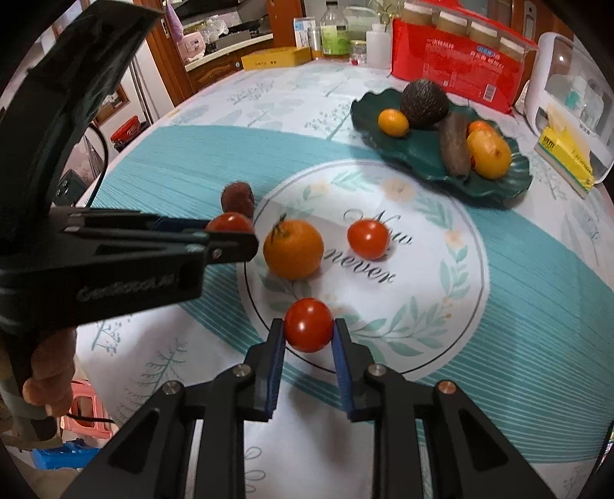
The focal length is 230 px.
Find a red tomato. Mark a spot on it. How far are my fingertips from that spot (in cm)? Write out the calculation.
Where the fingertips would meet: pixel (310, 328), depth ≈ 12.9 cm
Red tomato: pixel (307, 321), depth ≈ 10.8 cm
Forward = object depth − fingertip depth = 10.8 − 12.9 = -2.1 cm
Right of the fingertips ≈ -0.1 cm
Down from the fingertips ≈ -1.0 cm
Distance = √(forward² + right² + down²) = √((-2.1)² + (-0.1)² + (-1.0)²) = 2.3 cm
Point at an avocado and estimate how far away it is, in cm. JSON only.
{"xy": [425, 104], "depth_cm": 19.8}
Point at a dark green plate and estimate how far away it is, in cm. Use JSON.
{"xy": [416, 149], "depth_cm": 21.4}
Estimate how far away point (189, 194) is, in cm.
22.4
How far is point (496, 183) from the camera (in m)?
0.177
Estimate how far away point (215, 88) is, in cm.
43.1
